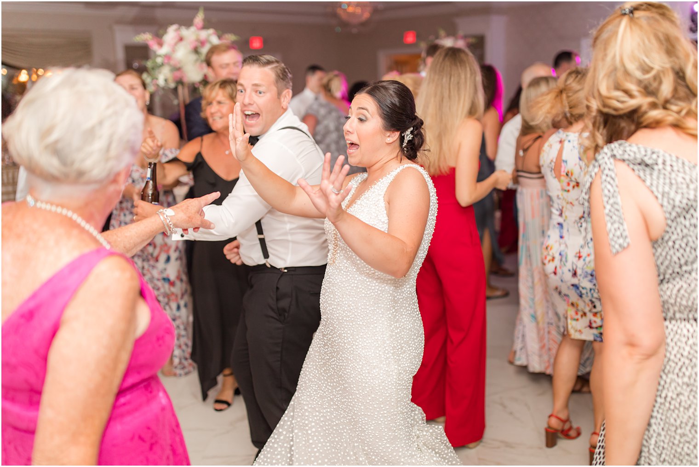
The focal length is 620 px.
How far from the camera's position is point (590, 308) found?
8.31 ft

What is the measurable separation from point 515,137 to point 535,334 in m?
1.51

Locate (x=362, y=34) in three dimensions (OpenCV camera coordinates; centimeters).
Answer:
(22, -349, 1084)

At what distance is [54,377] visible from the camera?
987 mm

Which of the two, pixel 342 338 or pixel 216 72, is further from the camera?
pixel 216 72

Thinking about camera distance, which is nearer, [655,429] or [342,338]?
[655,429]

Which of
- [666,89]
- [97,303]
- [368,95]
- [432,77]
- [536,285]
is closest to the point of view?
[97,303]

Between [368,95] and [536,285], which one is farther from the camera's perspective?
[536,285]

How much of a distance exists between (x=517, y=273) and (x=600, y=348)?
3.23 m

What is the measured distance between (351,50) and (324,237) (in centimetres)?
923

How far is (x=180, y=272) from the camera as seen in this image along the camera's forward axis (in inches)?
143

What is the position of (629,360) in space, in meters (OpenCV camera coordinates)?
(0.55, 0.25, 1.22)

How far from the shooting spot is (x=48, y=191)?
107cm

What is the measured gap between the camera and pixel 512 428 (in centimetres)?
292

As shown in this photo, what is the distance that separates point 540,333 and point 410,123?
73.2 inches

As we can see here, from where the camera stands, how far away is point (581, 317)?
8.51 feet

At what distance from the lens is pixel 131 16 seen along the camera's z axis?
838 cm

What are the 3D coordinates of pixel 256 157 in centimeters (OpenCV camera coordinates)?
(-34, -28, 225)

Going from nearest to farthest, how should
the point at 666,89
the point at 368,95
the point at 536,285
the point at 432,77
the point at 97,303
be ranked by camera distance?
the point at 97,303
the point at 666,89
the point at 368,95
the point at 432,77
the point at 536,285

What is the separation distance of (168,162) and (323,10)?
789cm

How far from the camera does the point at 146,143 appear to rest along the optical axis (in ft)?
8.84

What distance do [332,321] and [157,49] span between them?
9.33 feet

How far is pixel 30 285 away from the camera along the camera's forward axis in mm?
1032
